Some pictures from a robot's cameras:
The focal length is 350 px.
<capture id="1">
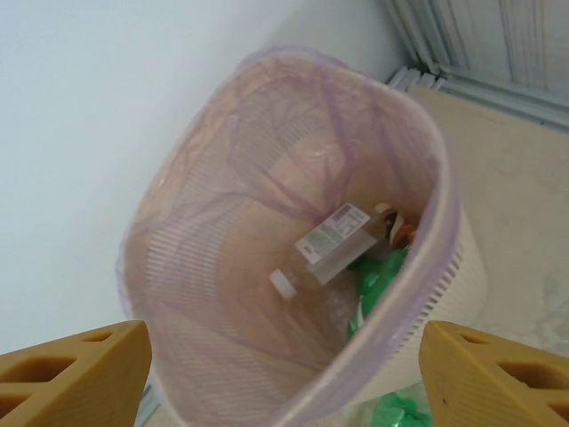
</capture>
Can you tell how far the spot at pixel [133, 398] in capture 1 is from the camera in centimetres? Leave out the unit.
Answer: 8.7
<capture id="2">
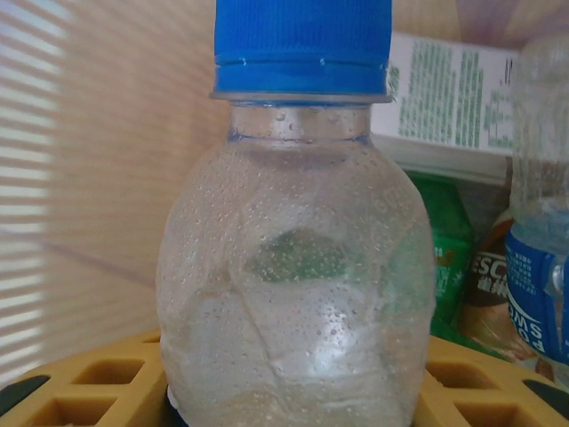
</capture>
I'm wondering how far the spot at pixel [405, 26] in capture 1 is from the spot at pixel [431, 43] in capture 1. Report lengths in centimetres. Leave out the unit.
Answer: 5.5
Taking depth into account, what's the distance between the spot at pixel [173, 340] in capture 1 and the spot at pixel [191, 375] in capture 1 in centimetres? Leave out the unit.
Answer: 3.6
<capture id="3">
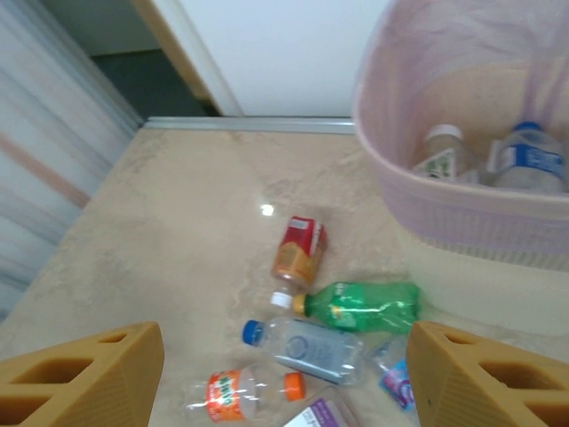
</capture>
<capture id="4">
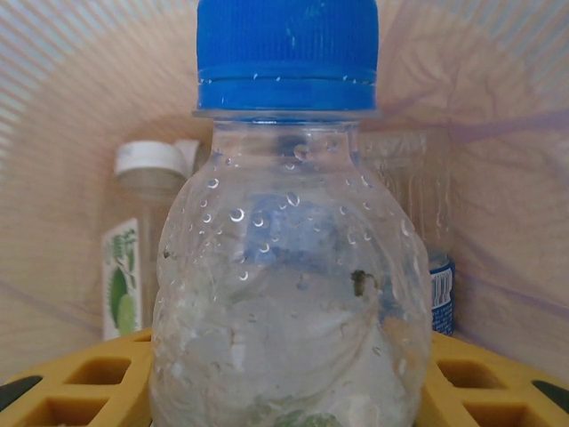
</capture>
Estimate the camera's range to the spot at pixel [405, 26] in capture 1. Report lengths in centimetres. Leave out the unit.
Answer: 55.2
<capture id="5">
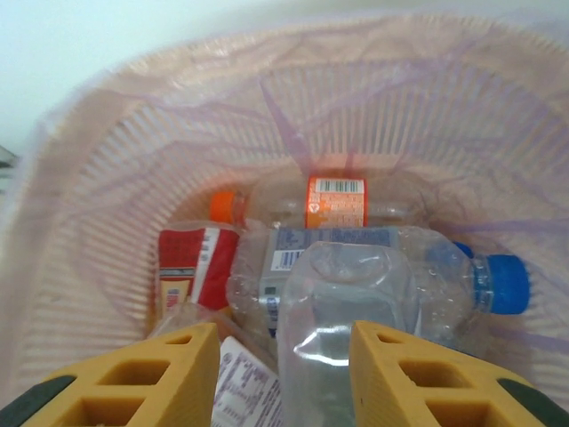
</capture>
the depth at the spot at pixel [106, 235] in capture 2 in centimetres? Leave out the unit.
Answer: 12.8
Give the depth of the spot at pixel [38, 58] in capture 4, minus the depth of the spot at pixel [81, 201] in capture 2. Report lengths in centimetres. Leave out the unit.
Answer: 3.3
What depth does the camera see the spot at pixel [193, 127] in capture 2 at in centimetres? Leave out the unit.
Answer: 16.3
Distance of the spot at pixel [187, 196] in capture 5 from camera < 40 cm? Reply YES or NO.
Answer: YES
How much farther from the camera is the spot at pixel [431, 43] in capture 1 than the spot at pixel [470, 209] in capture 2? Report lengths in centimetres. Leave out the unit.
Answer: 36.9
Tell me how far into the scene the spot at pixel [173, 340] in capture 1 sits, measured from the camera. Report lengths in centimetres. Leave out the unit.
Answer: 27.6
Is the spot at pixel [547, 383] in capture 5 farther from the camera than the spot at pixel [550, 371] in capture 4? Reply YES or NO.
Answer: YES
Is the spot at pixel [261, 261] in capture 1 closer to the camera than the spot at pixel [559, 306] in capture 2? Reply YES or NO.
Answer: NO
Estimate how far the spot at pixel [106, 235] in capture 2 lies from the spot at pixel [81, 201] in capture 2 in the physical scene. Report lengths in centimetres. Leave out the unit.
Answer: 1.6
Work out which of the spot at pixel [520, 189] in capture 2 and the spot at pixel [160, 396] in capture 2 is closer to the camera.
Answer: spot at pixel [160, 396] in capture 2
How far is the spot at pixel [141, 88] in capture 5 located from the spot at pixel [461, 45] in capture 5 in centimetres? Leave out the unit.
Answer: 15.5
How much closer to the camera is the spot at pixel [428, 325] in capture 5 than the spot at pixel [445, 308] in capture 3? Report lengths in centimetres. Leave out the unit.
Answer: 22.9
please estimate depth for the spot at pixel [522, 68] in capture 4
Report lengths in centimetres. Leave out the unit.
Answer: 12.4
